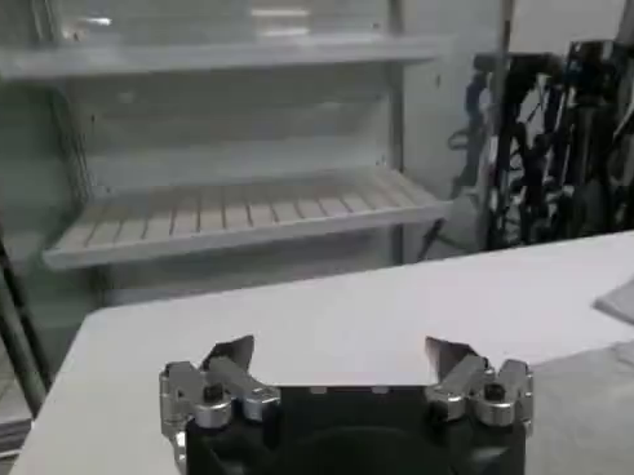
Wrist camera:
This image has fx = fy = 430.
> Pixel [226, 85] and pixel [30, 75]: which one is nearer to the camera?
Should be pixel [30, 75].
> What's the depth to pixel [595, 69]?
Depth: 1181 mm.
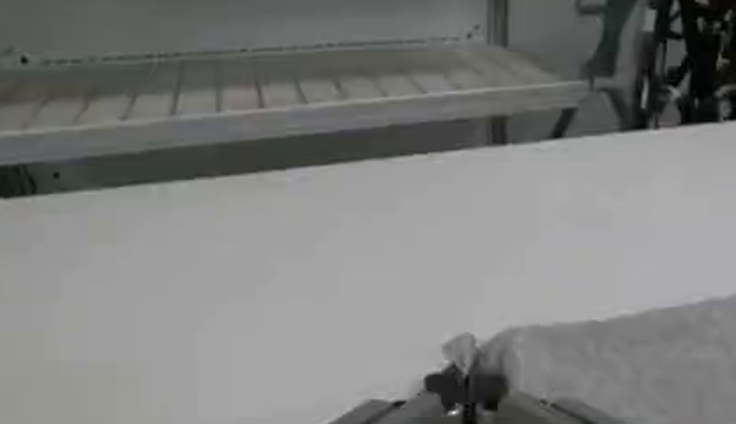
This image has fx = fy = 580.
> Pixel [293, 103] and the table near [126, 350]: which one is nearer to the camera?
Should be the table near [126, 350].
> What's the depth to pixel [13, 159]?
Depth: 760 mm.
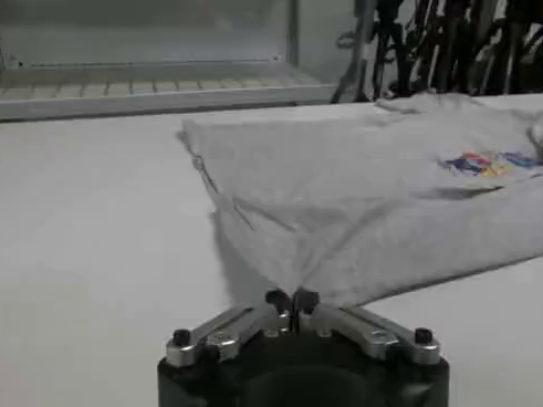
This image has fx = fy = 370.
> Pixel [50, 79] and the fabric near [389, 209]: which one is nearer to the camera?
Should be the fabric near [389, 209].
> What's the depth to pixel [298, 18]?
Depth: 1230 mm.
